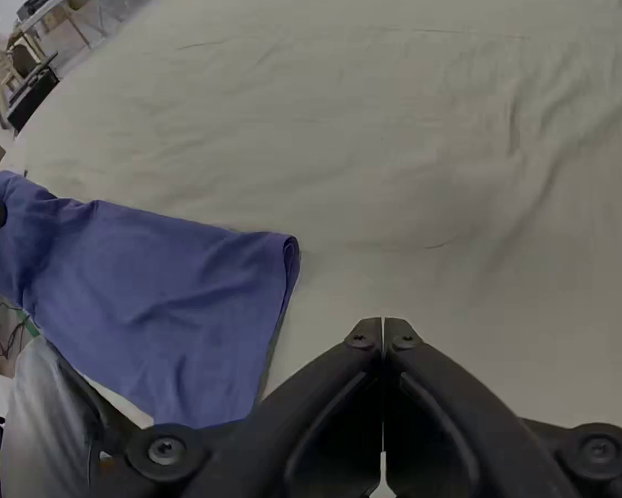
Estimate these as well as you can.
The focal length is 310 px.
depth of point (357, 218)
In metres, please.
~0.278 metres

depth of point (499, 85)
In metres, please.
~0.298 metres

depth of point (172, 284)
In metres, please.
~0.297 metres

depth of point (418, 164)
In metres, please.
~0.283 metres

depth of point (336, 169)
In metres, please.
~0.306 metres

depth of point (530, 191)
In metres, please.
~0.238 metres

